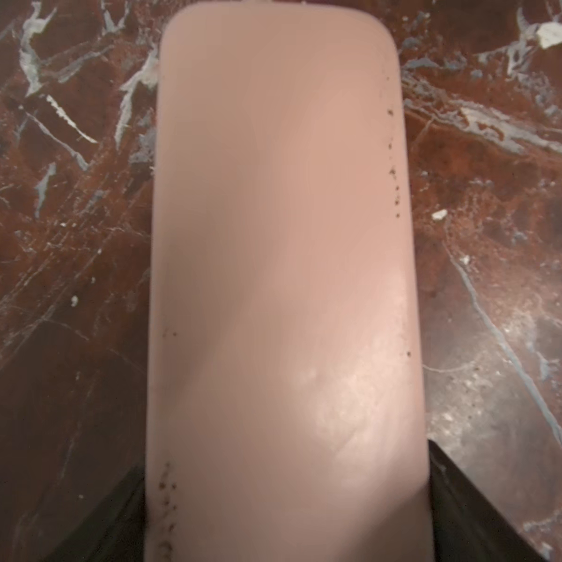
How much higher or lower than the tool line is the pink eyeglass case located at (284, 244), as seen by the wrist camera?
up 58 millimeters
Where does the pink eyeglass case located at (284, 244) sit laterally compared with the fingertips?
left 3 millimeters
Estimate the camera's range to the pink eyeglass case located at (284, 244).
83 millimeters
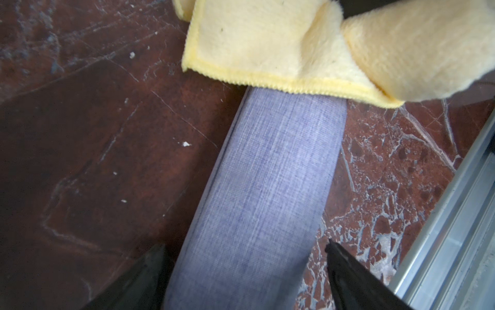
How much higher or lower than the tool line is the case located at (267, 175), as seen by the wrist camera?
up 42 millimeters
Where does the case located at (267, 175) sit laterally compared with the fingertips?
right 10 millimeters
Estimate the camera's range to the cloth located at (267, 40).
93 millimeters
